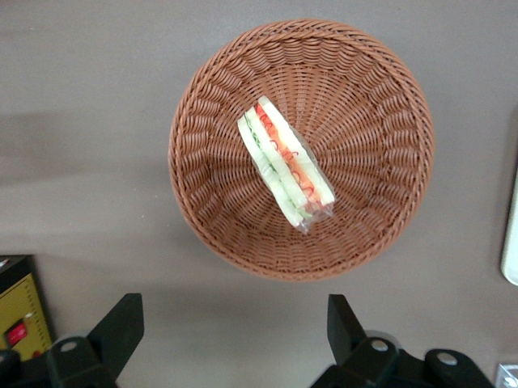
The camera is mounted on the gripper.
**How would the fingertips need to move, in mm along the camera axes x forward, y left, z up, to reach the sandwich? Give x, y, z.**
(142, -35, 84)

